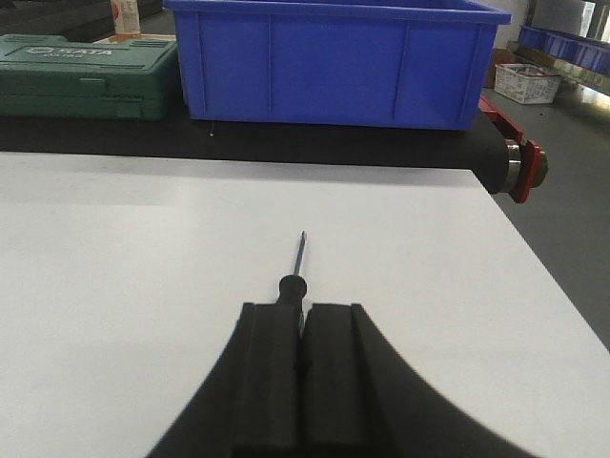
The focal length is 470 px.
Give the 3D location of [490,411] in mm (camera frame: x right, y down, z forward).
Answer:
(130, 140, 334)

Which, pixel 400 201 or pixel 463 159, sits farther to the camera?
pixel 463 159

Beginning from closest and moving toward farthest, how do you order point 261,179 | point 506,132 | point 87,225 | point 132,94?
point 87,225, point 261,179, point 132,94, point 506,132

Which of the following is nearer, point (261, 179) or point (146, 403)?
point (146, 403)

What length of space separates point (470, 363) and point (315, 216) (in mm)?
255

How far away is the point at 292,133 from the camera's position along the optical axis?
731 millimetres

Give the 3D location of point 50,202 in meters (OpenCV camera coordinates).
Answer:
(-0.306, -0.011, 0.576)

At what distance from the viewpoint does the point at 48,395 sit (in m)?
0.330

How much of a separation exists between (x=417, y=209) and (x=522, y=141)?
28.6 cm

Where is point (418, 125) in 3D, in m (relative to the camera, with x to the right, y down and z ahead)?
(0.175, -0.132, 0.728)

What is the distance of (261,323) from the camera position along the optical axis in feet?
0.333

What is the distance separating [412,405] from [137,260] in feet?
1.449

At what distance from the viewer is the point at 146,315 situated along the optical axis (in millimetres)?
405

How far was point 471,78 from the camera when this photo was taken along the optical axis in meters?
0.691

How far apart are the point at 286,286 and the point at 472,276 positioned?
194 millimetres

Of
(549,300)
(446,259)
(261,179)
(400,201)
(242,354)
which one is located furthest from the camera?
(261,179)

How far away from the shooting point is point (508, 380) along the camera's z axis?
0.359 meters

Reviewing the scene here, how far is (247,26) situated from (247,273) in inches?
14.80

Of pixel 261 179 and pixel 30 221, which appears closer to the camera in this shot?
pixel 30 221

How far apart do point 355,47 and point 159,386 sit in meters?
0.519

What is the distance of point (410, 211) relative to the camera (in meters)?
0.589

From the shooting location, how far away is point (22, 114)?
0.722 meters

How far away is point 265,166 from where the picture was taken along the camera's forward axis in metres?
0.691
